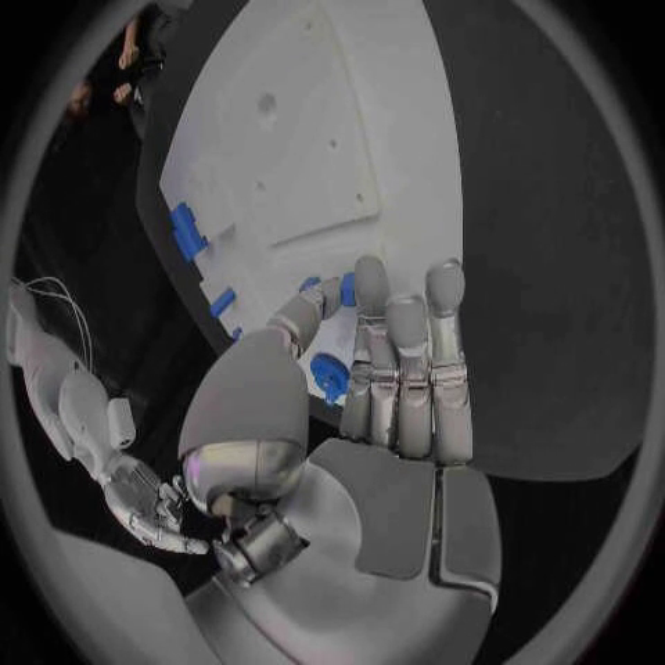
What's the distance from my viewpoint to the point at column 399, row 254? Use a full sentence. The range from the camera to the point at column 399, row 254 is 116 mm.
Depth estimate for the point at column 414, row 288, please. Use a full sentence. The distance from the camera to the point at column 414, row 288 comes out to 124 mm.
need distance the small blue peg at column 347, row 290 to the point at column 414, row 247
Use a full sentence. Measured point to point, the small blue peg at column 347, row 290 and the point at column 414, row 247 are 50 mm apart.
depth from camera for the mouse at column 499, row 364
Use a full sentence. I don't see the mouse anywhere in the frame.
